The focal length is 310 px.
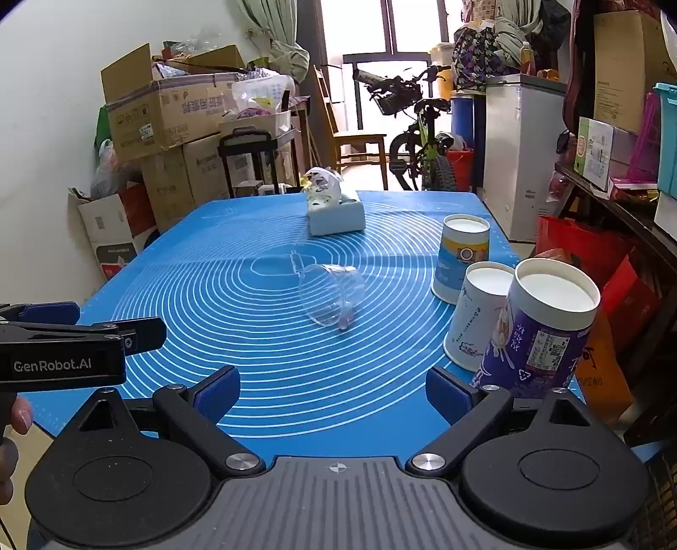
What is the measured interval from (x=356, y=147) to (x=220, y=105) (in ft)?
6.503

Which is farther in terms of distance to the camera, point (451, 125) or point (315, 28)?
point (451, 125)

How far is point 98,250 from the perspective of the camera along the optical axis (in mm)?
1097

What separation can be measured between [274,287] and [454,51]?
2076 millimetres

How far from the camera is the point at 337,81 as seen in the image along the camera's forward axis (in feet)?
7.268

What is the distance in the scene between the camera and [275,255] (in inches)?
18.34

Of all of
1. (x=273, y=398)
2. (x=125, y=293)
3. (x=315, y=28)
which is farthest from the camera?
(x=315, y=28)

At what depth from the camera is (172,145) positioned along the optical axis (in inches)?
30.46

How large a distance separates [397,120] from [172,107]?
244.6cm

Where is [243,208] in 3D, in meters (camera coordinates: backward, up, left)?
(-0.675, 0.201, 0.215)

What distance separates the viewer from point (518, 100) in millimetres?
1010

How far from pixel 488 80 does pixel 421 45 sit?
142.1 cm

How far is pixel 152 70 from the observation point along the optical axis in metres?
0.610

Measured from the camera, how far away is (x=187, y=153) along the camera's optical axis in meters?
0.846

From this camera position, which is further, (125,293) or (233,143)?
(233,143)

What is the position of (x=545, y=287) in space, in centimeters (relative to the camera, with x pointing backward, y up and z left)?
(-14.7, 0.6, -11.4)

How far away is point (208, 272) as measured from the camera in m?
0.450

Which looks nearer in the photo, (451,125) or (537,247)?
(537,247)

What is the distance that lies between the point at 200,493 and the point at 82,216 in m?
1.504

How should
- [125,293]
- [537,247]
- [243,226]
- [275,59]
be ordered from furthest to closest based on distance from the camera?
1. [275,59]
2. [537,247]
3. [243,226]
4. [125,293]

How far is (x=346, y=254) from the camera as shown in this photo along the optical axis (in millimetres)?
450

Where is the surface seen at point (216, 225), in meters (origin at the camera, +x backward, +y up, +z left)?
(-0.614, 0.150, 0.257)

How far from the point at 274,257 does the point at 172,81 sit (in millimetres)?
750
